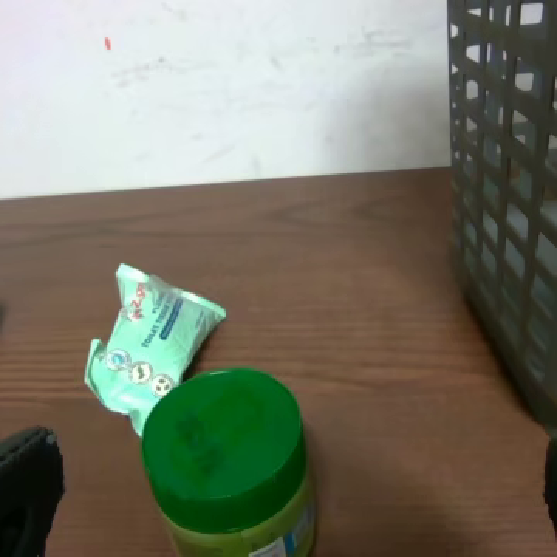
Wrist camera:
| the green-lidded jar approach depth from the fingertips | 8.4 centimeters |
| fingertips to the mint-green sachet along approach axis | 22.1 centimeters |
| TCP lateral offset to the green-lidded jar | Left: 3.0 centimeters |
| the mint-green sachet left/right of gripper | Left |
